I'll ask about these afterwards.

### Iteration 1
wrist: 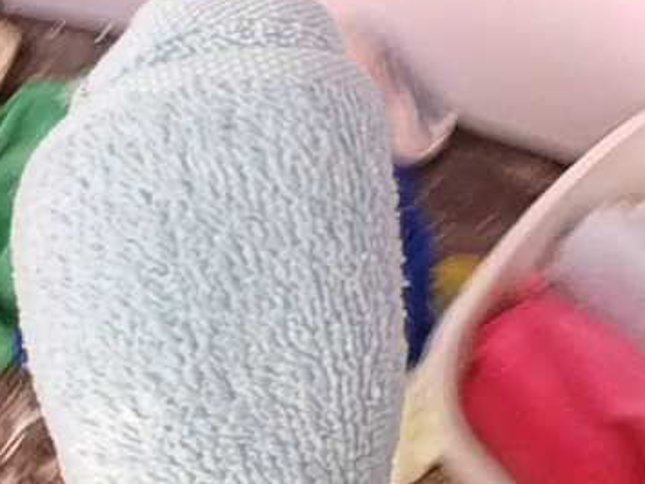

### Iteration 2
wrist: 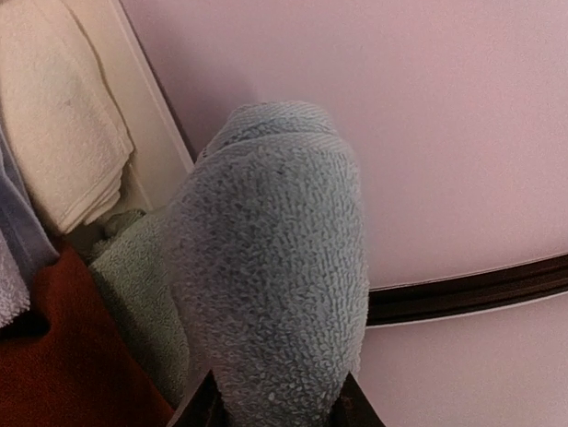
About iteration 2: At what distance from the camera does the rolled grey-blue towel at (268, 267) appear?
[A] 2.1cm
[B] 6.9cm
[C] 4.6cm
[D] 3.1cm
B
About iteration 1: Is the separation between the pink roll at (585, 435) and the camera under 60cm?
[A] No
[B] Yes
B
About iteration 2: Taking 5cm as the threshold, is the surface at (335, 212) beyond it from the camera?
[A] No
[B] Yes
B
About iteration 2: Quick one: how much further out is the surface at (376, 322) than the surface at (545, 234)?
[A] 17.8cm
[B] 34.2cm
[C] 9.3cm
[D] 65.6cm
C
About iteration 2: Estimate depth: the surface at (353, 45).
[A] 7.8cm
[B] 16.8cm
B
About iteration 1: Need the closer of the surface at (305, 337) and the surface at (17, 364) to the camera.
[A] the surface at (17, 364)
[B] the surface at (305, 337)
B
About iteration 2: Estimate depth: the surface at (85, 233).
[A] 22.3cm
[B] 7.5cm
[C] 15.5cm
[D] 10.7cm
C
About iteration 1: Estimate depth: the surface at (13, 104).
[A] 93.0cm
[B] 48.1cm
B
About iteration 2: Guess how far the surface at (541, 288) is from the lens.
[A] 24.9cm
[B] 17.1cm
A
